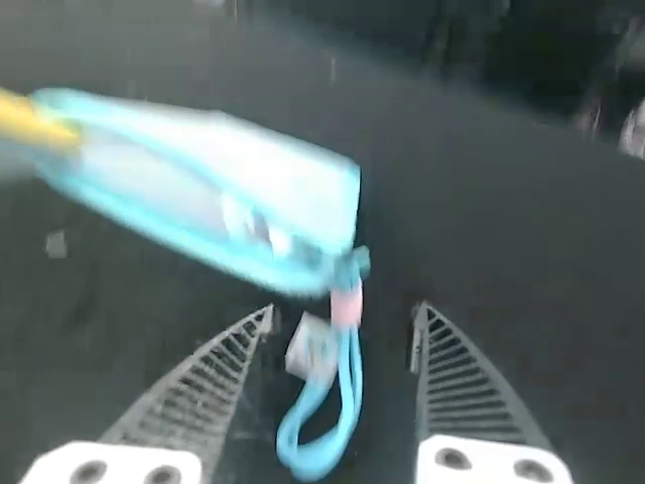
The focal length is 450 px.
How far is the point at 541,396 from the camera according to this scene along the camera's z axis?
9.98 inches

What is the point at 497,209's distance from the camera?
32.9 centimetres

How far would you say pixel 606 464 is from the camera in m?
0.24

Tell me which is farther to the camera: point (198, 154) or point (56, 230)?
point (56, 230)

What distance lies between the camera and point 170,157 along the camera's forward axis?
17.9 centimetres

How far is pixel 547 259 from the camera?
12.08 inches

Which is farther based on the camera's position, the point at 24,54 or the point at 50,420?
the point at 24,54

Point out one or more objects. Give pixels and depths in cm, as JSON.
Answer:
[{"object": "blue loop strap", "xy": [323, 414], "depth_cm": 23.8}, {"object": "white tag", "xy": [313, 348], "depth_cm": 25.3}]

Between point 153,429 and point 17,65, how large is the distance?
0.43 m

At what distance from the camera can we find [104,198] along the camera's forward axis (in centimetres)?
17.1

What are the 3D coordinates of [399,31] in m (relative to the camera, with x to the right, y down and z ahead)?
(0.109, -0.327, 0.709)

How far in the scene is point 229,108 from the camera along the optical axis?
0.37m

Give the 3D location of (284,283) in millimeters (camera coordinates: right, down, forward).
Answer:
(-19, 18, 193)

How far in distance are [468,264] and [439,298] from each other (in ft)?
0.11

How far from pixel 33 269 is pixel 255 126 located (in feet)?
0.60

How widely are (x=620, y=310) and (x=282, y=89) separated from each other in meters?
0.30

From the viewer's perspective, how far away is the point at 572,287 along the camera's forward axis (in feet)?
0.97

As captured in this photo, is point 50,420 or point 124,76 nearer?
point 50,420
